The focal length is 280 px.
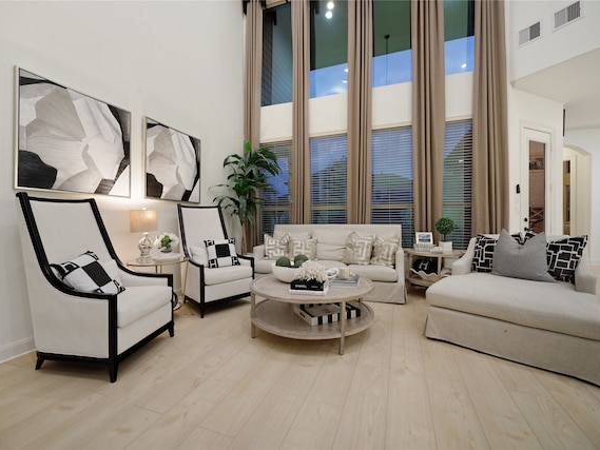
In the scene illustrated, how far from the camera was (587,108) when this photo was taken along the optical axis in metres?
4.49

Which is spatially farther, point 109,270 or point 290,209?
point 290,209

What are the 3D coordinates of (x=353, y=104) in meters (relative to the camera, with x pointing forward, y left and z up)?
(4.26, -0.83, 1.84)

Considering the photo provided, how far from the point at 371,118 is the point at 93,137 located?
351cm

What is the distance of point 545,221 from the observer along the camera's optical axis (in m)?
4.08

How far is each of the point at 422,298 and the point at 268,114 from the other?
383cm

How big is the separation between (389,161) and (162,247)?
3.28 meters

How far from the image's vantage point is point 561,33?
3161 mm

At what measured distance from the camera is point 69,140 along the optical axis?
7.85ft

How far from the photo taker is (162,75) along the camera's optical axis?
337 centimetres

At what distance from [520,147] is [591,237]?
11.2 ft

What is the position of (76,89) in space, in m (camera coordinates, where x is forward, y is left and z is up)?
(2.46, 1.97, 1.20)

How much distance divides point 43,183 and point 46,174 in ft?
0.27

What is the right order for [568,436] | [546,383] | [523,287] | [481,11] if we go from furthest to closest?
[481,11], [523,287], [546,383], [568,436]

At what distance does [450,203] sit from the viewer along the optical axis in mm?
3873

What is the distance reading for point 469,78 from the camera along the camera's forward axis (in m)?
3.78

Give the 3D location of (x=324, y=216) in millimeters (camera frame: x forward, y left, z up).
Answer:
(4610, -406, 138)

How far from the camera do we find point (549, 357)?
177cm

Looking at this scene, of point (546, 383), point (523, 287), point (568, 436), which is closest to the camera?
point (568, 436)

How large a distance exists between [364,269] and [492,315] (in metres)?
1.43

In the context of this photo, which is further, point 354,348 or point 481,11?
point 481,11

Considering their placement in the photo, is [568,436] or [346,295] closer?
[568,436]

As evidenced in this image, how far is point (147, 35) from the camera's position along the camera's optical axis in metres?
3.17
